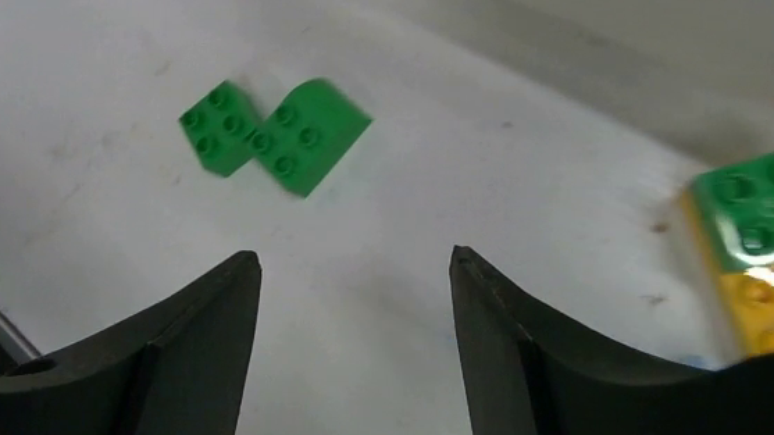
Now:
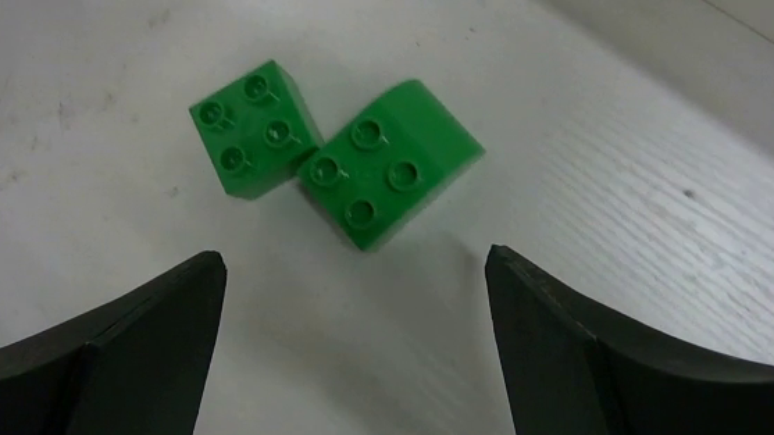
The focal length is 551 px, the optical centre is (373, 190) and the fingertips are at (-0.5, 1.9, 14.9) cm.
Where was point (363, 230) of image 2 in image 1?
[290, 175]
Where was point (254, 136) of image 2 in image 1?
[217, 127]
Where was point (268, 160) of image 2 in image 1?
[227, 141]
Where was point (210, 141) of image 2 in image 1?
[191, 136]
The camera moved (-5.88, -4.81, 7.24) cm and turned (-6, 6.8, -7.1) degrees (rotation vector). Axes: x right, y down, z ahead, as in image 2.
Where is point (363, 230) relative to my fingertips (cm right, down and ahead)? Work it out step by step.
Match in image 1: (290, 175)
Lens distortion: small
With the camera's turn undone = (290, 175) rotated by (6, -6.8, 7.1) degrees = (227, 101)
Shift in x = 227 - 363 = -136 px
Pixels from centre = 227 - 373 = -146 px
Depth = (focal length × move right - pixels from centre × move ahead) / shift = (551 × (-5.88) - (-146) × 7.24) / (-136) = (-3239.88 - (-1057.04)) / (-136) = -2182.84 / (-136) = 16.1 cm
Right of the camera = (x - centre x) × depth / focal length = (363 - 373) × 16.1 / 551 = -0.3 cm
Down from the camera = (y - centre y) × depth / focal length = (230 - 190) × 16.1 / 551 = 1.2 cm
Offset = (right, down, depth) - fingertips = (-0.3, 1.2, 16.1) - (-0.5, 1.9, 14.9) = (0.2, -0.7, 1.2) cm
Is that point where the fingertips would close? maybe
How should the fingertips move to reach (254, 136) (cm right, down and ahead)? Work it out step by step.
Match in image 1: (217, 127)
Lens distortion: small
With the camera's turn undone = (217, 127) rotated by (6, -6.8, 7.1) degrees = (153, 39)
Shift in x = 153 - 254 = -101 px
Pixels from centre = 153 - 373 = -220 px
Depth = (focal length × move right - pixels from centre × move ahead) / shift = (551 × (-5.88) - (-220) × 7.24) / (-101) = (-3239.88 - (-1592.8)) / (-101) = -1647.08 / (-101) = 16.3 cm
Right of the camera = (x - centre x) × depth / focal length = (254 - 373) × 16.3 / 551 = -3.5 cm
Down from the camera = (y - centre y) × depth / focal length = (136 - 190) × 16.3 / 551 = -1.6 cm
Offset = (right, down, depth) - fingertips = (-3.5, -1.6, 16.3) - (-0.5, 1.9, 14.9) = (-3.0, -3.5, 1.4) cm
Is that point where the fingertips would close? no
